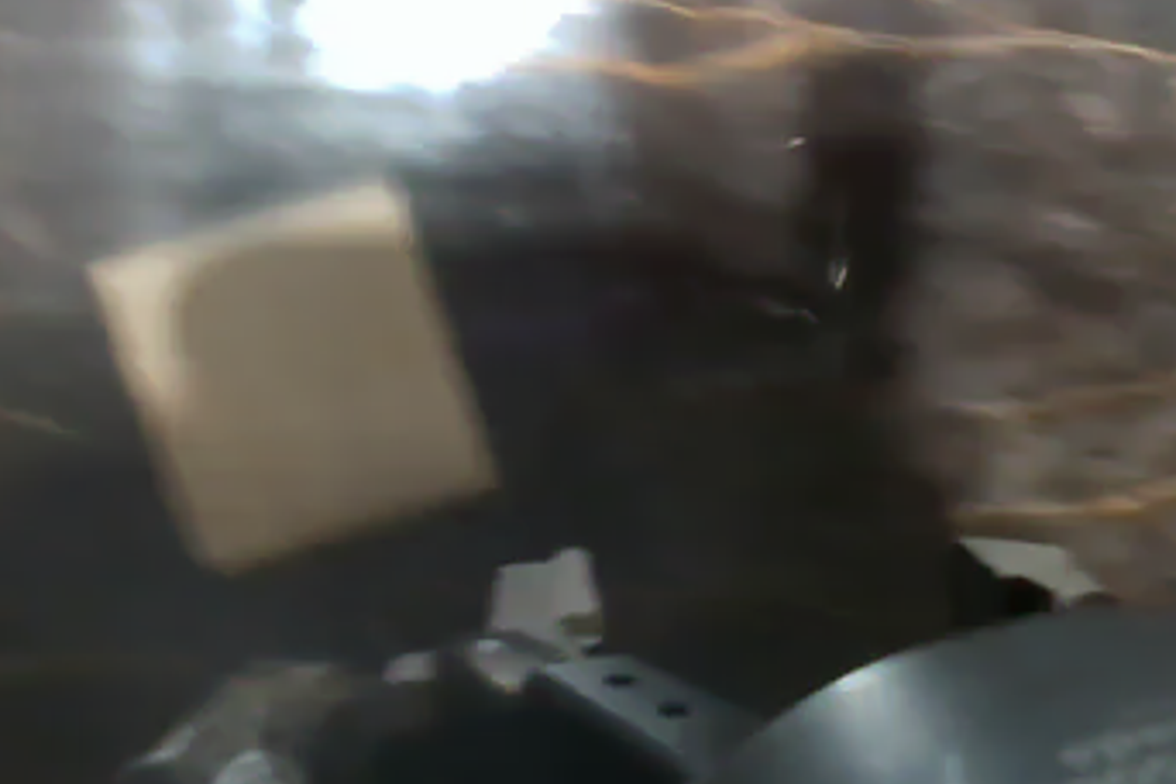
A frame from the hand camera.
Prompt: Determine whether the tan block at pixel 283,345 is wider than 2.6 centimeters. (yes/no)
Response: Yes

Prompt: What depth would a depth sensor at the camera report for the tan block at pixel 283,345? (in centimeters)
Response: 27.6 centimeters

